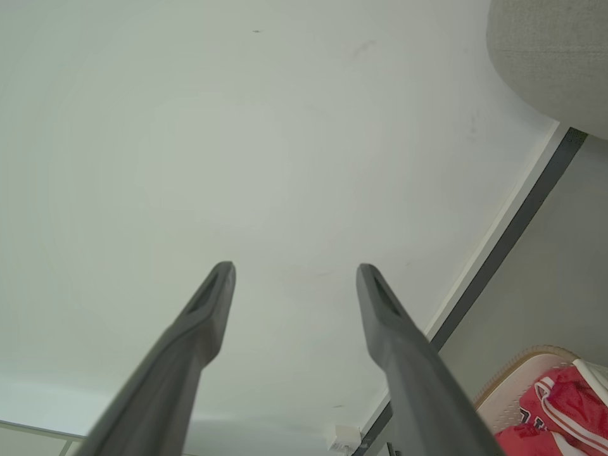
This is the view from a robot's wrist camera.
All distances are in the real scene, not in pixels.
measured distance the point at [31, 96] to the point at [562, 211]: 0.944m
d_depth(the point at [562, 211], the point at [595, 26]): 0.347m
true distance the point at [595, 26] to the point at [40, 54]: 0.681m
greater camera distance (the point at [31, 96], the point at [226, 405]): The point at [226, 405]
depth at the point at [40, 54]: 0.479m
